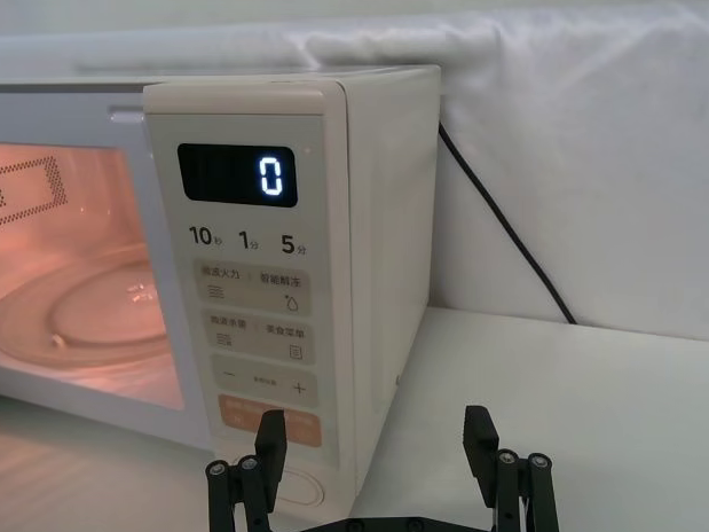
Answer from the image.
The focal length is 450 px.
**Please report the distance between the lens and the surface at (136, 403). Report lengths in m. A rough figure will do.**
It's about 0.27 metres away.

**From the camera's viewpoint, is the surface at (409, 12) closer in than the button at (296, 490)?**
Nope

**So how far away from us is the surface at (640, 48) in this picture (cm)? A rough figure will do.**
Looks like 36 centimetres.

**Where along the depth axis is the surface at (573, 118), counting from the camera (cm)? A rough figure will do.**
Roughly 39 centimetres.

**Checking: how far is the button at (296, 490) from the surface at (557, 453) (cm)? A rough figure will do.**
Estimated: 19 centimetres.

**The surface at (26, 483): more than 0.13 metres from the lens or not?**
Yep

